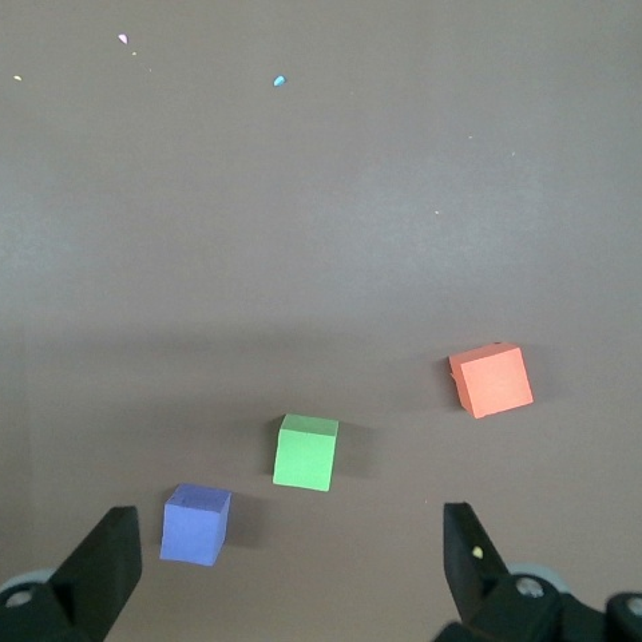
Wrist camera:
- If this camera image were flipped horizontally twice, which side of the orange cube @ (491, 380) would the blue block @ (197, 508) be on: left or right?
- Left
- From the viewpoint of someone standing in front of the camera but facing toward the lens, on which side, right or left, does the green cube @ (306, 438) sit relative to the blue block @ (197, 508)?
- Left
- Looking from the bottom of the picture upward, is the blue block @ (197, 508) seen earlier than the orange cube @ (491, 380)?
- Yes
